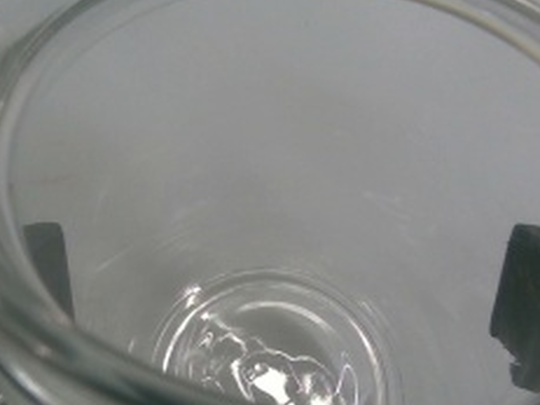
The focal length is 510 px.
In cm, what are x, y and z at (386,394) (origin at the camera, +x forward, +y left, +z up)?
(17.5, -4.0, -6.6)

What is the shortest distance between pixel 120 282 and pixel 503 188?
175 millimetres

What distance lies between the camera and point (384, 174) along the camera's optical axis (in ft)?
0.771

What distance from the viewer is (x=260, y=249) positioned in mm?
208

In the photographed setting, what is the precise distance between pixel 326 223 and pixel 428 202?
1.89 inches

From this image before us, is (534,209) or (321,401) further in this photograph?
(534,209)

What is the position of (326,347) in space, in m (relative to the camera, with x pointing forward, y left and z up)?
(0.182, -0.020, -0.052)

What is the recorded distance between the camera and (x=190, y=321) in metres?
0.187

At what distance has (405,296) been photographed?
0.201 metres

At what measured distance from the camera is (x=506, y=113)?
267mm

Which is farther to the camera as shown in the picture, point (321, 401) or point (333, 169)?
point (333, 169)

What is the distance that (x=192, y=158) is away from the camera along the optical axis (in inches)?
9.08

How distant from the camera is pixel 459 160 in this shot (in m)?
0.244

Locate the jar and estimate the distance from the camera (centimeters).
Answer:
(291,228), 21.5 centimeters

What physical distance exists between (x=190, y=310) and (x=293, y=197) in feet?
0.221

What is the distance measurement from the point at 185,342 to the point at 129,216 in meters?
0.062

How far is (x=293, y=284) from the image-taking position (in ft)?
0.652
